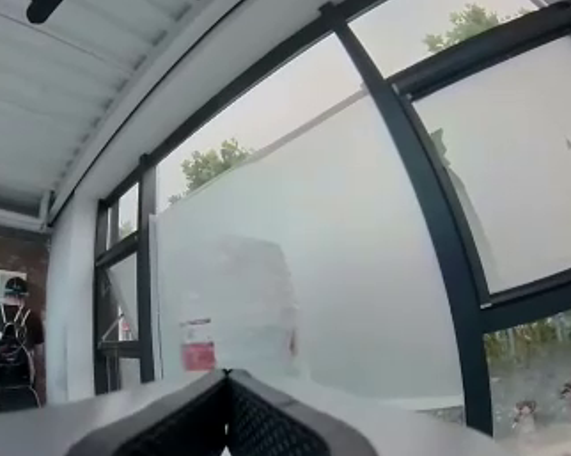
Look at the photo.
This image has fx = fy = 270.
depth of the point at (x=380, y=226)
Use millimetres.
About 963 mm from the camera.
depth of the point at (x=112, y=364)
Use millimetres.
About 1842 mm from the camera.
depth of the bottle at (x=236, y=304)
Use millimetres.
About 453 mm from the camera.
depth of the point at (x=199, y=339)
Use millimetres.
About 448 mm from the camera.
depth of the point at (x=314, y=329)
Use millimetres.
About 1014 mm from the camera.
